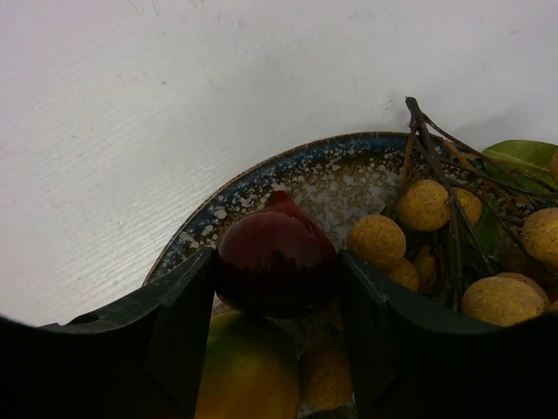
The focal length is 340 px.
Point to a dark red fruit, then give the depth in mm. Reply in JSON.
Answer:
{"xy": [277, 270], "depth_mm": 124}

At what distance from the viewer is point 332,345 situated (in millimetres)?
156

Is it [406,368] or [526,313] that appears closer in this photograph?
[406,368]

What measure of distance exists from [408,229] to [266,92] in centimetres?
10.4

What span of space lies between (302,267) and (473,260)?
0.078m

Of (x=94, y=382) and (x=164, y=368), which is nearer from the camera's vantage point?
(x=94, y=382)

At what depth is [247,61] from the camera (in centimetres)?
18.8

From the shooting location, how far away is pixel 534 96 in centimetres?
19.5

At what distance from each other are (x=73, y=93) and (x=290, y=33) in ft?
0.404

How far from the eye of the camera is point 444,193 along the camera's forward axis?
14.4cm

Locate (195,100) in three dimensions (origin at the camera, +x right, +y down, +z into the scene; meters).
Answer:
(-0.044, -0.059, 0.187)

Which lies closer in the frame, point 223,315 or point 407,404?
point 407,404

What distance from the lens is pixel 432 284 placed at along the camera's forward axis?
0.153 metres

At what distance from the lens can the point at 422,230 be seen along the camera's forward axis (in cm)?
15.1

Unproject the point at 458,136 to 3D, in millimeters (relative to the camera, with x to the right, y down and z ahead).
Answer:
(104, -41, 194)

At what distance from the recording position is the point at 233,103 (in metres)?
0.188

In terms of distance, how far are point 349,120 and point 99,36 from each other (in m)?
0.144

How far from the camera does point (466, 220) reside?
0.144 m
